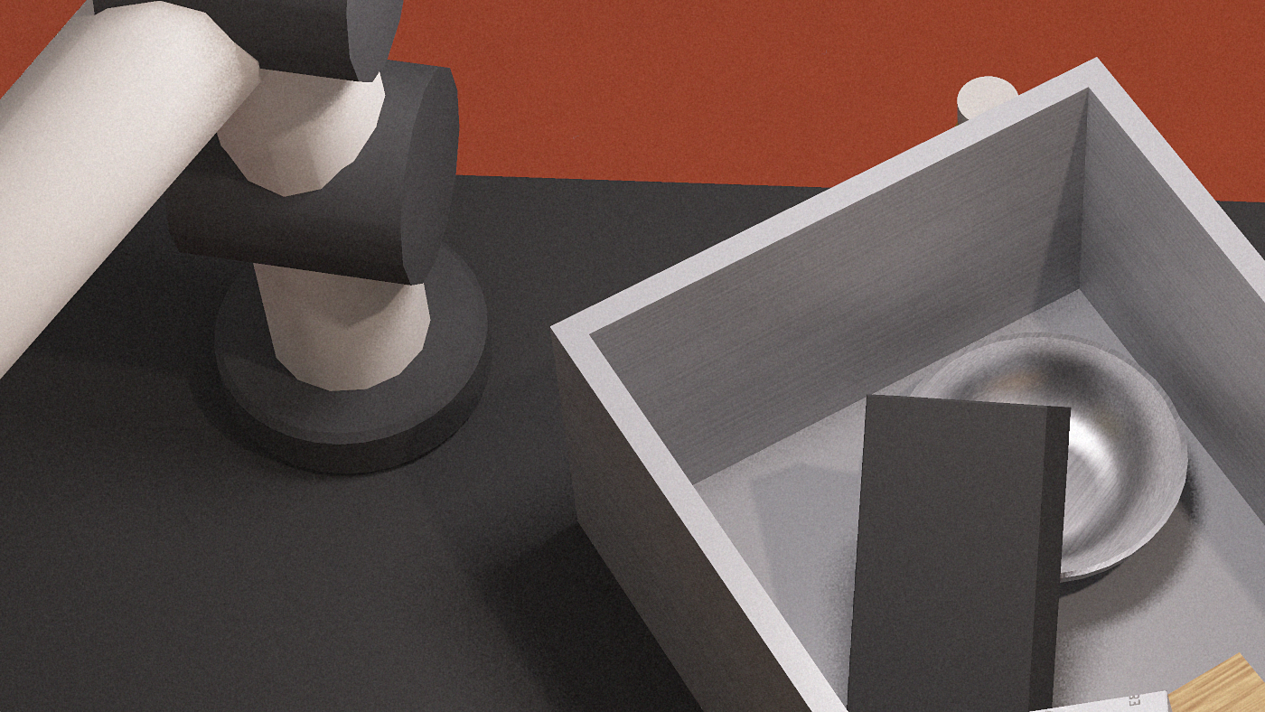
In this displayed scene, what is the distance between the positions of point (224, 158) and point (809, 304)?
0.952ft

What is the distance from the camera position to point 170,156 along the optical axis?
69.21 inches

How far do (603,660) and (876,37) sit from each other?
1.12 m

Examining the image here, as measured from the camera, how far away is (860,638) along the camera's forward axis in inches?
73.92

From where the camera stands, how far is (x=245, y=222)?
1.89 m

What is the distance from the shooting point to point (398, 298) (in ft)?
6.48

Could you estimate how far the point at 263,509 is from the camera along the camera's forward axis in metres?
2.02

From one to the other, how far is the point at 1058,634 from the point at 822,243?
22.5 cm

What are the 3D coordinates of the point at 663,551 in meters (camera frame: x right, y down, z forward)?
(0.014, 0.090, 1.860)

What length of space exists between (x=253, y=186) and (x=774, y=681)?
0.34 meters

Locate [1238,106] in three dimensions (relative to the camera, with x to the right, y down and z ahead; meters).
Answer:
(0.441, -0.182, 2.928)

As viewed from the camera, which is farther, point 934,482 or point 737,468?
point 737,468

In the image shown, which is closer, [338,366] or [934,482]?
[934,482]

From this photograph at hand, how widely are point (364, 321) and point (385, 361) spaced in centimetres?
4.0

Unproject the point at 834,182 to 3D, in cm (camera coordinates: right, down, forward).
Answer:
(14.6, -12.6, 291.3)

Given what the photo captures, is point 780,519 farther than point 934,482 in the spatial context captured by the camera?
Yes

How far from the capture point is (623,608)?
1.97 meters

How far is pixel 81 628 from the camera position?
1.99m

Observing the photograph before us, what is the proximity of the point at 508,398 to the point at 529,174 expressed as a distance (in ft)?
2.96

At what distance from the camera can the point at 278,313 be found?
1.98 metres

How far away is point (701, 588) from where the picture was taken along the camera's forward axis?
1824mm
